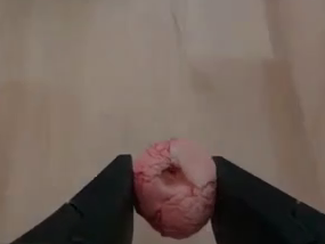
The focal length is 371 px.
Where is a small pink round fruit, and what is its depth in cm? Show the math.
Location: (174, 187)
Edges: (174, 139), (174, 238)
Size in the image = 238 - 139 = 99 px
Physical size ≈ 2.5 cm
Depth = focal length · physical size / size in the image = 371 · 2.5 / 99 = 9.4 cm
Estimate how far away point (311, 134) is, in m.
0.157
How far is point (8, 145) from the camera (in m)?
0.150
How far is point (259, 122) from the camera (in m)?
0.159
